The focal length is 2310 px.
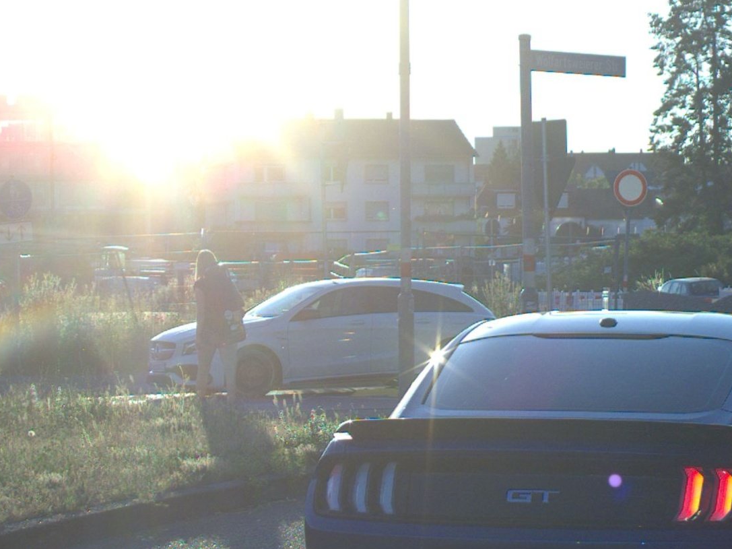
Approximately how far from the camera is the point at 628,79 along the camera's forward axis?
70.5ft

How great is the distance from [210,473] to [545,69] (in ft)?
21.7

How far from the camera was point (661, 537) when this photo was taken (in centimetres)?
711

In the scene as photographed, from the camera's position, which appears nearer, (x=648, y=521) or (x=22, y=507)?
(x=648, y=521)

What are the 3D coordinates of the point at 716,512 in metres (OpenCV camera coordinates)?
(1.07, 0.72, 7.04)

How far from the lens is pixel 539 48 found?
2099 cm

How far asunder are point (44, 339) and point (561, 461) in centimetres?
2648

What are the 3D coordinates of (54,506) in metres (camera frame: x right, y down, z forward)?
(-1.85, 1.38, 13.81)

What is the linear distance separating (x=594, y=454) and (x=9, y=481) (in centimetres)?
830

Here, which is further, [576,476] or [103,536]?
[103,536]

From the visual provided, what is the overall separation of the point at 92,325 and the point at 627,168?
9.18 metres

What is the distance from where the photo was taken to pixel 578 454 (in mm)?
7468

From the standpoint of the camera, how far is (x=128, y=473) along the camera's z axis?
16012 millimetres

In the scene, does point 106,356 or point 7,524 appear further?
point 106,356

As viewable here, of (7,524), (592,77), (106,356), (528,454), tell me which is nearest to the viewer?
(528,454)

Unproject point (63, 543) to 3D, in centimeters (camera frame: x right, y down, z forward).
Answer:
(-161, 143, 1238)

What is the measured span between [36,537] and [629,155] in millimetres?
26014

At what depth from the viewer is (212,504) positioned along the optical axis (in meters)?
14.5

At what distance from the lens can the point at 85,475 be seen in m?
14.9

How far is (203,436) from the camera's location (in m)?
18.9

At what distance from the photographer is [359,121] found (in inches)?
1309

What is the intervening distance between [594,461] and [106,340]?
88.8ft

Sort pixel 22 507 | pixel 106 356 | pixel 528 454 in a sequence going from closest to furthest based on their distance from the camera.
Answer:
pixel 528 454, pixel 22 507, pixel 106 356
